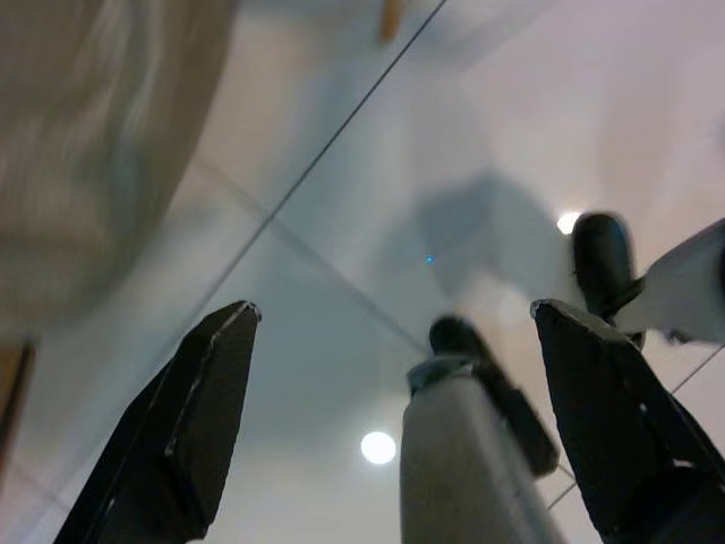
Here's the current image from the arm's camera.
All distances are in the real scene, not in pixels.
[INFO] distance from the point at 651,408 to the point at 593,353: 0.6 in
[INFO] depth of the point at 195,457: 2.9 in
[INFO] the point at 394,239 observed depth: 25.0 in
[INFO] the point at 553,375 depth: 4.1 in
